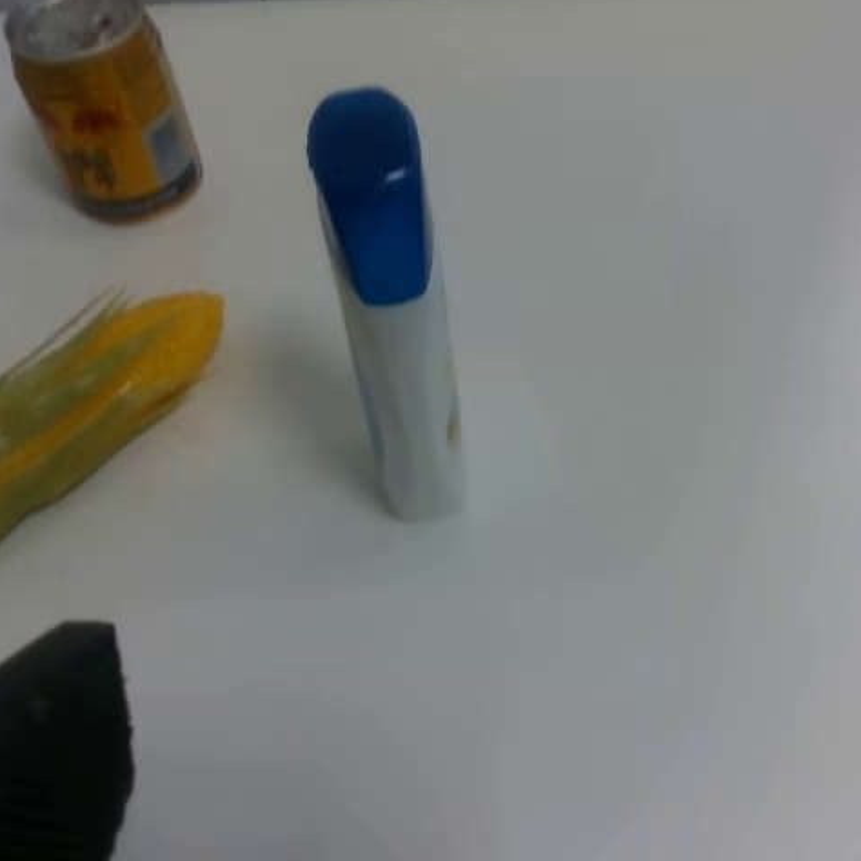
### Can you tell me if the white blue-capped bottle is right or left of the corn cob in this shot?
right

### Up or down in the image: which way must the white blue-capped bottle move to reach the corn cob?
down

